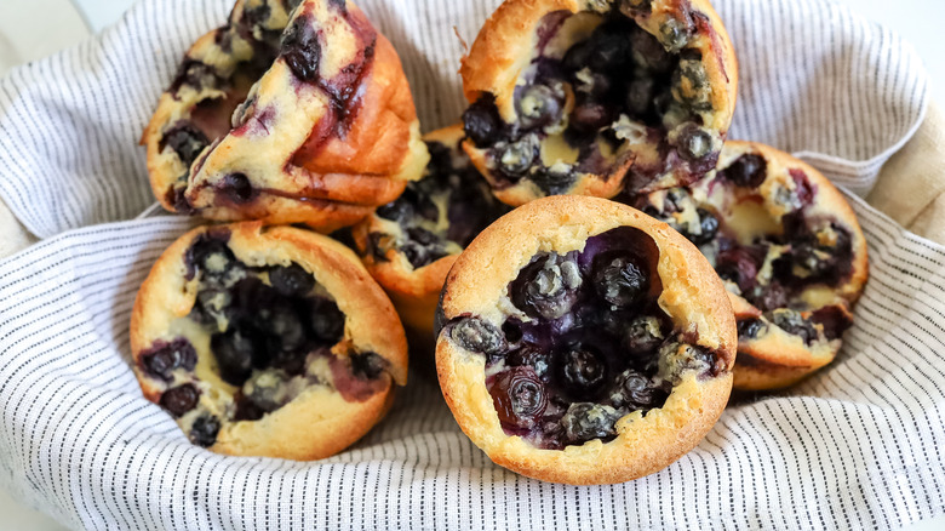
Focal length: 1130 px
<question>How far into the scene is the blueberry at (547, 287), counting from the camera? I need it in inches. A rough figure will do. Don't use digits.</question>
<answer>Ten inches</answer>
